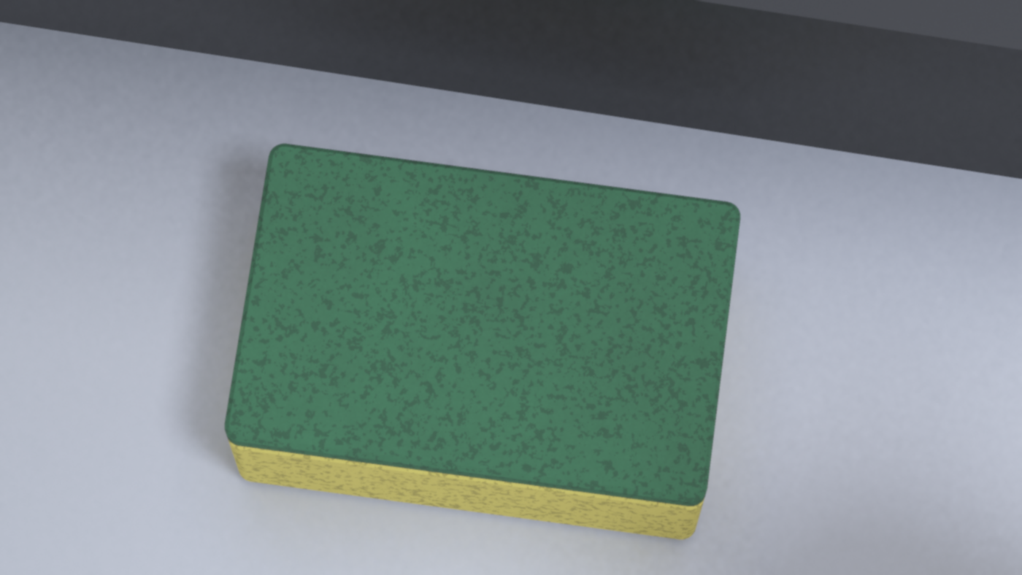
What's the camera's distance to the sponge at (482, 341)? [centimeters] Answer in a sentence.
The picture puts the sponge at (482, 341) at a depth of 64.8 centimetres.

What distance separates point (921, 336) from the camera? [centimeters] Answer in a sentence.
Point (921, 336) is at a depth of 68.9 centimetres.

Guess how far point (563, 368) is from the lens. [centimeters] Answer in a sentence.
Point (563, 368) sits 64.6 centimetres from the camera.

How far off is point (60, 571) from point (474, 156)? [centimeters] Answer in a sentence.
From point (474, 156) to point (60, 571) it is 12.3 centimetres.

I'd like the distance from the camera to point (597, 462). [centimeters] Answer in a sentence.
Point (597, 462) sits 64.1 centimetres from the camera.

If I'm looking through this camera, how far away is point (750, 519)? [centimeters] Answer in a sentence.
Along the camera's viewing axis, point (750, 519) is 67.9 centimetres out.

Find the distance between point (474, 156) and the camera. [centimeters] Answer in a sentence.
Measured from the camera, point (474, 156) is 70.0 centimetres away.

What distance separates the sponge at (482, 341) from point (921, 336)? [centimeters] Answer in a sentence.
As the crow flies, the sponge at (482, 341) to point (921, 336) is 10.1 centimetres.

